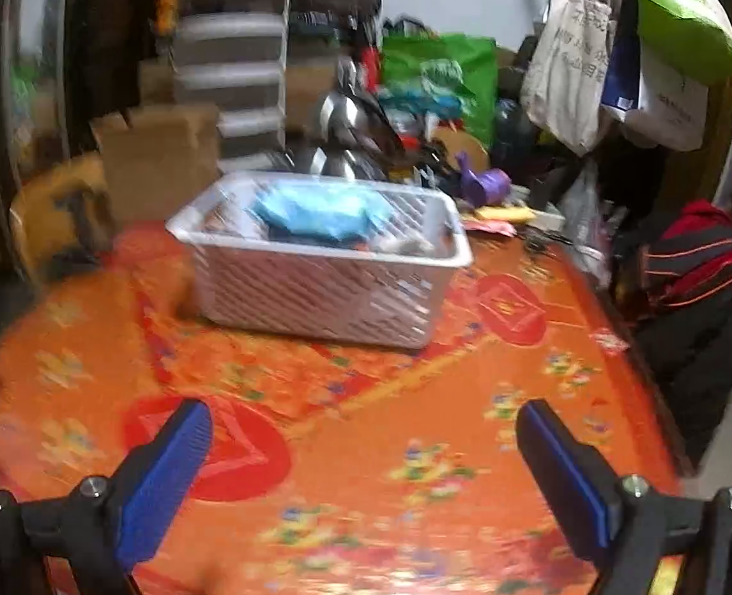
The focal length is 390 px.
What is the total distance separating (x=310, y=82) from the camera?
3.328 feet

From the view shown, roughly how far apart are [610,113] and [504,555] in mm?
862

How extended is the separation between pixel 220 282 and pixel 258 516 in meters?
0.234

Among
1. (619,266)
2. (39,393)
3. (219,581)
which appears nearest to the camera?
(219,581)

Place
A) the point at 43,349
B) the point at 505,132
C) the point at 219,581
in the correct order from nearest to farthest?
the point at 219,581
the point at 43,349
the point at 505,132

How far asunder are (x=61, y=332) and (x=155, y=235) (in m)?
0.267

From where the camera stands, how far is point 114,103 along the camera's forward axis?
983 millimetres

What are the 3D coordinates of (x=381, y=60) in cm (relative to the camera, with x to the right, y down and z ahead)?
(5.1, -78.3, 113.2)

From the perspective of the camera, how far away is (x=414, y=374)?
15.82 inches

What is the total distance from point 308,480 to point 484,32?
154.8 cm

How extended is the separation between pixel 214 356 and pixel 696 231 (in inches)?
37.02

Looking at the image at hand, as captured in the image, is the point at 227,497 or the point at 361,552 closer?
the point at 361,552

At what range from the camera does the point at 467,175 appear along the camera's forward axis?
74.9 cm

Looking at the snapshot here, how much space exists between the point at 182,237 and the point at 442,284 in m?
0.260

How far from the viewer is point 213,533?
0.789 feet

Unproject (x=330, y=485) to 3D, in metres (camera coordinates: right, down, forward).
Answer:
(-0.028, 0.151, 0.291)

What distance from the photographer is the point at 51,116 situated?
1.142m

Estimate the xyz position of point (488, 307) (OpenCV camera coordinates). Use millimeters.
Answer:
(165, 14, 515)

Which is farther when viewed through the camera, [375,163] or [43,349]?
[375,163]

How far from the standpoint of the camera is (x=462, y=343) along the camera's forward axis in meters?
0.449

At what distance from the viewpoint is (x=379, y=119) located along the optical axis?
564 millimetres

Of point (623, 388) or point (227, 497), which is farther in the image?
point (623, 388)

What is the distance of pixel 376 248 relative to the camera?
0.429 m
